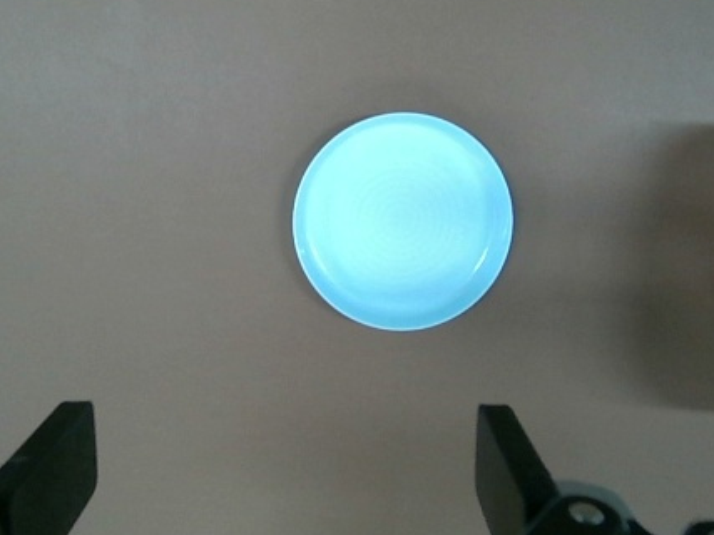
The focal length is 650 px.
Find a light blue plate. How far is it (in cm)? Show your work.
Pixel: (405, 209)
Opposite edges: (325, 298), (480, 143)
Apparent size = sqrt((480 - 325)**2 + (298 - 143)**2) = 219 px
True size ~ 18.6 cm
Distance = focal length * true size / apparent size = 650 * 18.6 / 219 = 55.2 cm
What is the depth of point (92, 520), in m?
0.592
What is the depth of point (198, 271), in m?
0.571
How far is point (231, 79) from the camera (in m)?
0.555
